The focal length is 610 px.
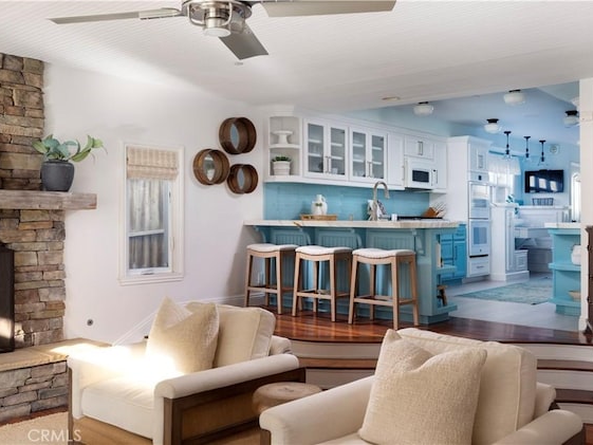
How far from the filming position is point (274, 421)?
7.53 ft

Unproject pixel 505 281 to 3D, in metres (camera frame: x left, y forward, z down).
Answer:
(-3.44, 9.92, 0.97)

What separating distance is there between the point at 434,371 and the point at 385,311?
3.80 metres

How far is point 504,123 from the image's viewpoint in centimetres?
980

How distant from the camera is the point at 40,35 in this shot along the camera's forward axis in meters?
4.37

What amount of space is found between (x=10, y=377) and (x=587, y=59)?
497 cm

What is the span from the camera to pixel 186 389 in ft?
9.16

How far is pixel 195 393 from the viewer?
283cm

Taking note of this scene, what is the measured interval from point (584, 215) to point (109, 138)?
4.38 meters

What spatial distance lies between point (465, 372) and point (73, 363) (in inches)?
88.1

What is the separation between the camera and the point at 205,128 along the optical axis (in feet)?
21.4

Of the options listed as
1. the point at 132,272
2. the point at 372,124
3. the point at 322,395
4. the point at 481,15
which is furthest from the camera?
the point at 372,124

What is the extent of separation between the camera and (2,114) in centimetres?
485

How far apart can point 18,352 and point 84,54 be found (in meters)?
2.40

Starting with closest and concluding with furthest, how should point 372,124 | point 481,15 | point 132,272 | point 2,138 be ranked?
point 481,15 → point 2,138 → point 132,272 → point 372,124

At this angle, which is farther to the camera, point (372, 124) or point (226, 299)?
point (372, 124)

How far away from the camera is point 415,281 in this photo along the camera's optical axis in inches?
220

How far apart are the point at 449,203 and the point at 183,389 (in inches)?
312

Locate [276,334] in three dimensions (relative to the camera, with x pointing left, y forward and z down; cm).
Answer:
(17, 524, 97)

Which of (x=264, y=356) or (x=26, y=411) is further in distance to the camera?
(x=26, y=411)

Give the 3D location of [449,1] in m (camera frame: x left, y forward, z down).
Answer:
(-0.91, 3.60, -1.32)

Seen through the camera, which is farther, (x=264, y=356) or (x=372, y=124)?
(x=372, y=124)

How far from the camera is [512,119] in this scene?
9.48 meters
